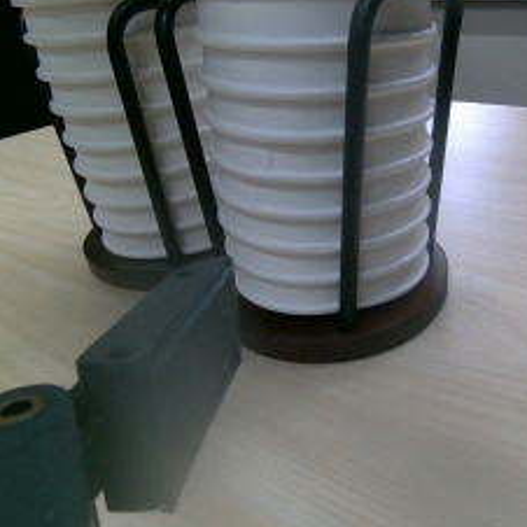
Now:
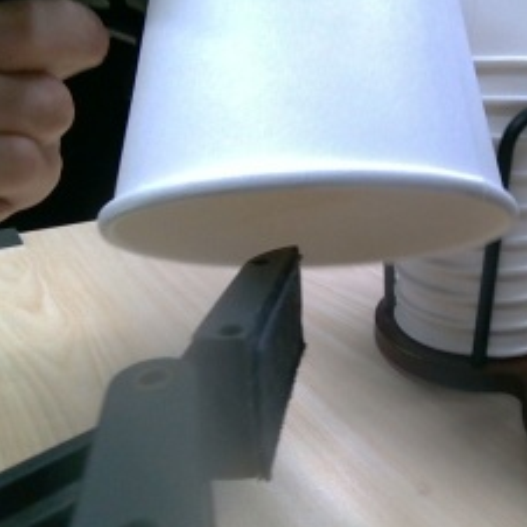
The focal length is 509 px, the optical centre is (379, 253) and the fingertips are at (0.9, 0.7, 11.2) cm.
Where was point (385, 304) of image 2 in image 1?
[94, 231]
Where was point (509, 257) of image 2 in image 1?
[164, 157]
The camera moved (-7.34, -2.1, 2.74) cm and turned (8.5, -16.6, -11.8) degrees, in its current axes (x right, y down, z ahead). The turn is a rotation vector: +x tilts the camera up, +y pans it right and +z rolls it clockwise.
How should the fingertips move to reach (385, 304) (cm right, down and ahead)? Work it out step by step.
In image 1: (94, 231)
Lens distortion: small
With the camera's turn undone = (94, 231) rotated by (-8.5, 16.6, 11.8) degrees = (266, 267)
Disparity in x = 266 − 385 = -119 px
Pixels from centre = 266 − 379 = -113 px
Depth = (focal length × move right − pixels from centre × move ahead) ÷ disparity = (509 × (-7.34) − (-113) × 2.74) ÷ (-119) = (-3736.06 − (-309.62)) ÷ (-119) = -3426.44 ÷ (-119) = 28.8 cm
Right of the camera = (x − centre x) × depth ÷ focal length = (385 − 379) × 28.8 ÷ 509 = 0.3 cm
Down from the camera = (y − centre y) × depth ÷ focal length = (304 − 253) × 28.8 ÷ 509 = 2.9 cm
Offset = (right, down, depth) − fingertips = (0.3, 2.9, 28.8) − (0.9, 0.7, 11.2) = (-0.6, 2.2, 17.6) cm
Would closing now pinch that exact spot? no
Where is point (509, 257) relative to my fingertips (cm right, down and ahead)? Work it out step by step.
In image 1: (164, 157)
Lens distortion: small
With the camera's turn undone = (164, 157) rotated by (-8.5, 16.6, 11.8) degrees = (339, 214)
Disparity in x = 339 − 509 = -170 px
Pixels from centre = 339 − 379 = -40 px
Depth = (focal length × move right − pixels from centre × move ahead) ÷ disparity = (509 × (-7.34) − (-40) × 2.74) ÷ (-170) = (-3736.06 − (-109.6)) ÷ (-170) = -3626.46 ÷ (-170) = 21.3 cm
Right of the camera = (x − centre x) × depth ÷ focal length = (509 − 379) × 21.3 ÷ 509 = 5.4 cm
Down from the camera = (y − centre y) × depth ÷ focal length = (257 − 253) × 21.3 ÷ 509 = 0.2 cm
Offset = (right, down, depth) − fingertips = (5.4, 0.2, 21.3) − (0.9, 0.7, 11.2) = (4.5, -0.5, 10.1) cm
Would closing now pinch that exact spot? no
